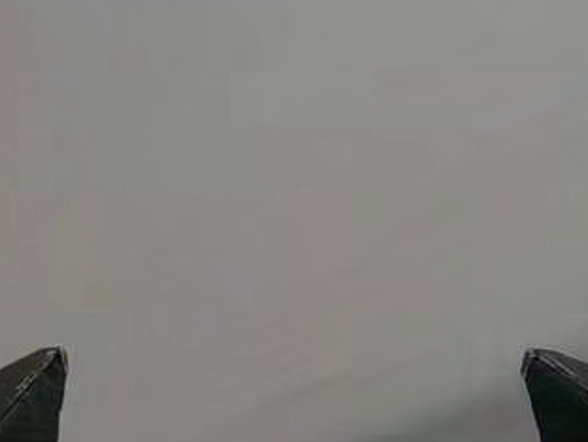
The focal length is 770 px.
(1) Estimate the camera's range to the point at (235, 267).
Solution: Approximately 21.0 cm
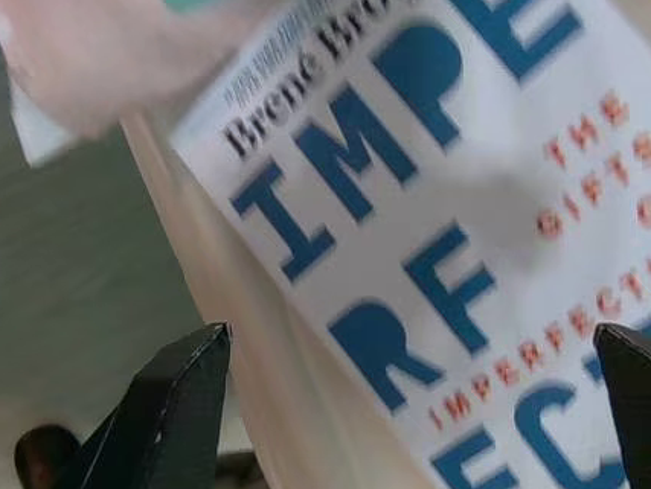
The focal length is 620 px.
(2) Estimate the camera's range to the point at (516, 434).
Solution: Approximately 20.5 cm
